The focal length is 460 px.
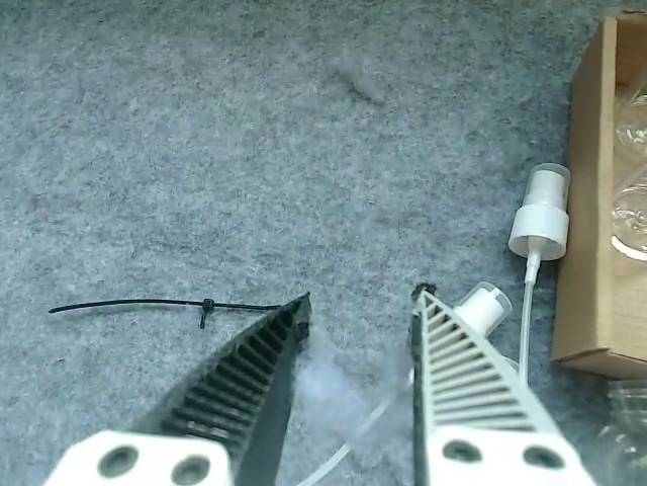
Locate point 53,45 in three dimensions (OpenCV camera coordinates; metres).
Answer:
(-0.167, -0.122, 0.283)

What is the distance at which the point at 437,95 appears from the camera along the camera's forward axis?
245 mm

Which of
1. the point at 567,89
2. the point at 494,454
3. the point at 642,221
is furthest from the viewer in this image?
the point at 567,89

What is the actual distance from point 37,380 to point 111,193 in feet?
0.316

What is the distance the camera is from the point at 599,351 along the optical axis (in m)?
0.157

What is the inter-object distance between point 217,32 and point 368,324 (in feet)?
0.638

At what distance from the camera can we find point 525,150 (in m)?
0.229

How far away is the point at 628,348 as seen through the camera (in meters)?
0.156

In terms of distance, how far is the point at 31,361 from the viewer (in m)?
0.215

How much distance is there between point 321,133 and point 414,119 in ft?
0.162

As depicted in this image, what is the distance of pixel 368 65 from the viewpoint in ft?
0.839

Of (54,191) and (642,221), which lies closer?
(642,221)

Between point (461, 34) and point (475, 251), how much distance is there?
128 millimetres

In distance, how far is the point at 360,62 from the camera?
257mm

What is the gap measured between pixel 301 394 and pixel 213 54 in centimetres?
19.7

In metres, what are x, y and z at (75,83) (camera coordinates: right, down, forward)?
(-0.146, -0.093, 0.270)

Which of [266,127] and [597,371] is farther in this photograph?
[266,127]

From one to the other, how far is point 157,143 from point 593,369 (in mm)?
234

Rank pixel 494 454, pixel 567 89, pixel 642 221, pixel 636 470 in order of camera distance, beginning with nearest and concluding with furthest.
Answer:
1. pixel 494 454
2. pixel 636 470
3. pixel 642 221
4. pixel 567 89

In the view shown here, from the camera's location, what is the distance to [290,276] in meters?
0.217

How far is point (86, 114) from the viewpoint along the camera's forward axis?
0.262 meters

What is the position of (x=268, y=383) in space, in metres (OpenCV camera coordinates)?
(-0.012, 0.031, 0.102)

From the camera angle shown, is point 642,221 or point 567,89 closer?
point 642,221
